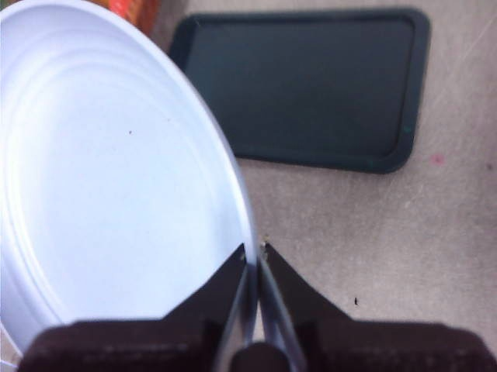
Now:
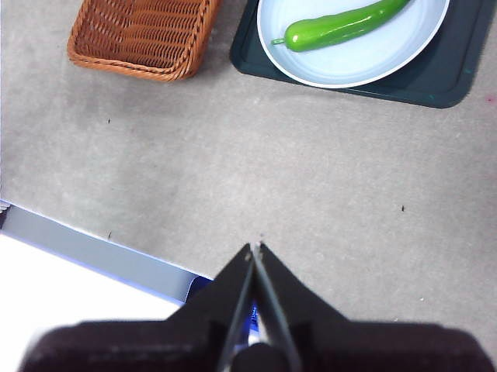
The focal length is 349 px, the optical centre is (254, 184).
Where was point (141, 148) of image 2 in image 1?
hidden
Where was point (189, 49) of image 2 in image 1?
hidden
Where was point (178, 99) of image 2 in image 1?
hidden
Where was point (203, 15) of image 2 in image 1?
hidden
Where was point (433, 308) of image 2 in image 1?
out of view
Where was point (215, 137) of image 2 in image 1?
hidden
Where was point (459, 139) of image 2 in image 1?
[409, 210]
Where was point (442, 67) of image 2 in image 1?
[378, 126]
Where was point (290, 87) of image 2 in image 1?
hidden
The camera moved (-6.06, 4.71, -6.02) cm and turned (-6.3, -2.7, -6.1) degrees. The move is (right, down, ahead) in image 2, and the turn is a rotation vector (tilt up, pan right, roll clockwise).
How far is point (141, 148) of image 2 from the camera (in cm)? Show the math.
Same point in image 1: hidden, so can't triangulate
Depth ≈ 46.0 cm
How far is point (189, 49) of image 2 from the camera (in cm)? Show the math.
Same point in image 1: hidden, so can't triangulate
Depth ≈ 38.7 cm
